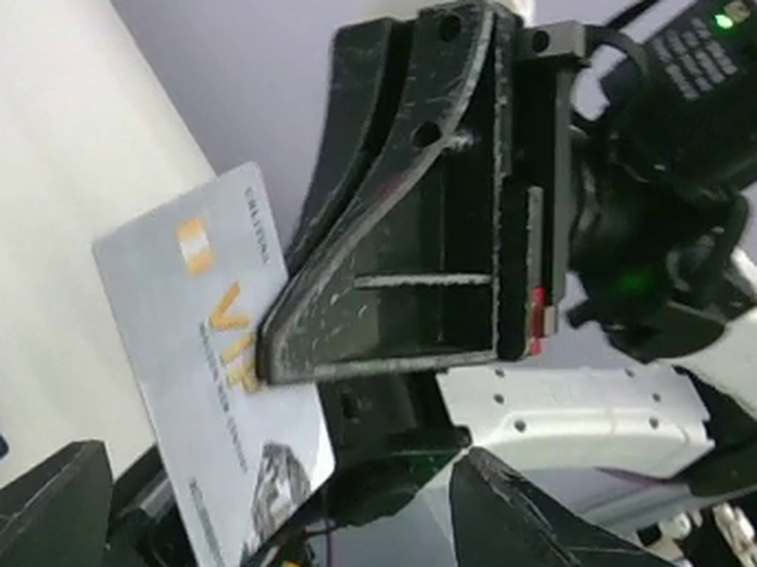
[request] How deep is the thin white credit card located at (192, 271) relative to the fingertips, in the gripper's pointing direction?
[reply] 52 mm
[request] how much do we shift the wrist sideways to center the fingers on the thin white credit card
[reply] Left 18 mm
